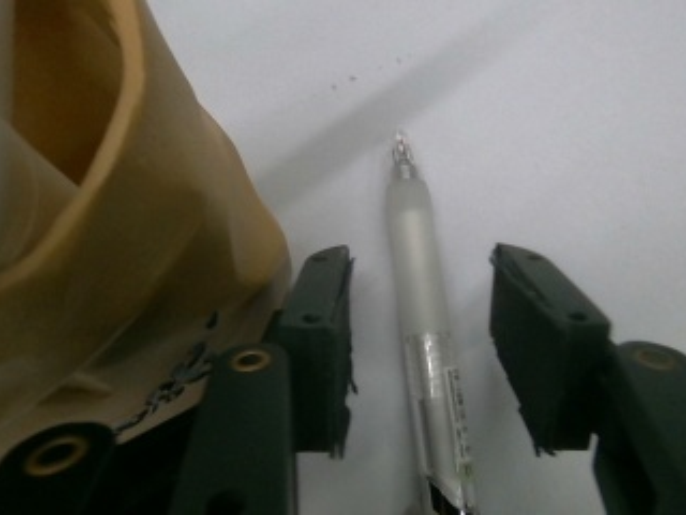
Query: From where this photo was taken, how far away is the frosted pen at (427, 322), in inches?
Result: 4.3 inches
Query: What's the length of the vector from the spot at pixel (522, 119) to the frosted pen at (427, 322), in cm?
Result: 6.7 centimeters
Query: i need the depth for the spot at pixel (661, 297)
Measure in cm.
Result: 11.2 centimeters
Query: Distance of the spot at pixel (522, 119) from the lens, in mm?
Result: 130 millimeters
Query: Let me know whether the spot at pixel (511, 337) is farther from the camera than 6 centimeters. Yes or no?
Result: Yes
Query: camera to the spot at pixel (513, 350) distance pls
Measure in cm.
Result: 8.5 centimeters
